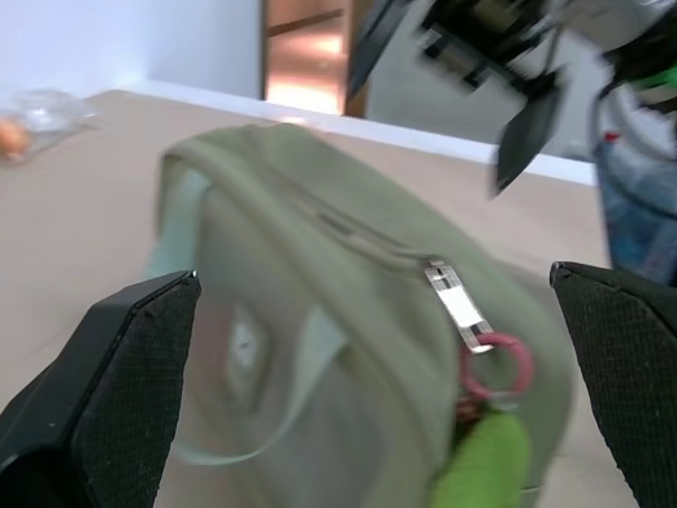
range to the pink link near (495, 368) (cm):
17.1
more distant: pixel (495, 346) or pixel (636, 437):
pixel (495, 346)
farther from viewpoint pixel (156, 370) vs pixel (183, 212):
pixel (183, 212)
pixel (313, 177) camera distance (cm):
23.1
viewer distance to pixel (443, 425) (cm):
15.5
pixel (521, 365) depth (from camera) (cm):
17.1
